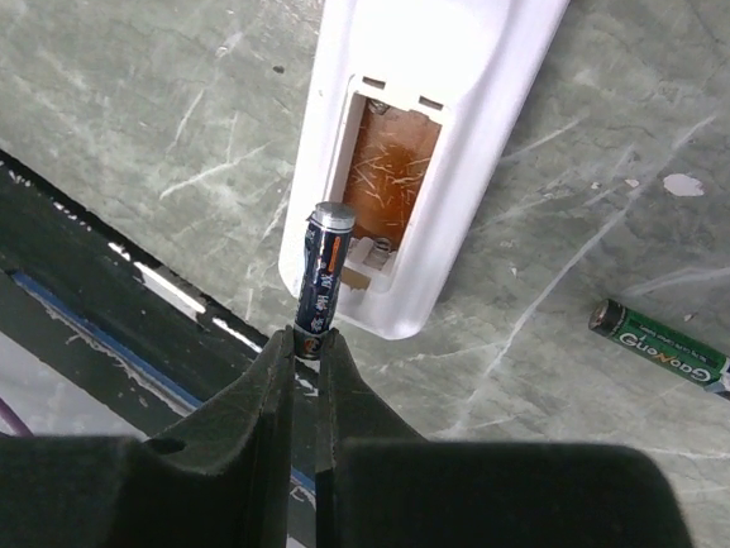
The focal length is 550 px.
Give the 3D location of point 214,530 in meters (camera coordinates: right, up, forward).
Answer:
(-0.013, -0.023, 0.048)

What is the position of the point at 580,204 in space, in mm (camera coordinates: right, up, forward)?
(54, 18, 142)

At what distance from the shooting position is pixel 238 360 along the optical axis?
0.756ft

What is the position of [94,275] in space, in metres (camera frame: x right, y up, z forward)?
(-0.119, -0.001, 0.234)

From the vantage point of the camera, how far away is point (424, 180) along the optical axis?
13.0 cm

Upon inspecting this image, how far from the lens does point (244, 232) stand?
189mm

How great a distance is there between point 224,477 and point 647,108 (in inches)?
4.81

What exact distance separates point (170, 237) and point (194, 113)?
0.181 ft

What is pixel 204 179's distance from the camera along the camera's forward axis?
0.598 ft

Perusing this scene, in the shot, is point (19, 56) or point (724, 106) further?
point (19, 56)

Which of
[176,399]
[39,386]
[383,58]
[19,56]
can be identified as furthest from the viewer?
[39,386]

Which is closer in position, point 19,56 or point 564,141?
point 564,141

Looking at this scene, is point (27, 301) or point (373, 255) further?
point (27, 301)

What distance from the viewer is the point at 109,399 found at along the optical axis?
0.929ft

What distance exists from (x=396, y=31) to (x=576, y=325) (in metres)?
0.098

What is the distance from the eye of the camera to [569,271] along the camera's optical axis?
0.153 m

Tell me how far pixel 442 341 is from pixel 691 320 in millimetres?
70

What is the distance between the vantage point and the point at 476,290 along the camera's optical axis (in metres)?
0.168

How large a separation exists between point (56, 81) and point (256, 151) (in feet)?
0.260

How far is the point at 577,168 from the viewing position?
0.450 ft

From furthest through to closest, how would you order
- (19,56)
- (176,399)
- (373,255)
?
(176,399), (19,56), (373,255)

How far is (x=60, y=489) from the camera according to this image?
0.100 feet

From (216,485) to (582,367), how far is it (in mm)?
149
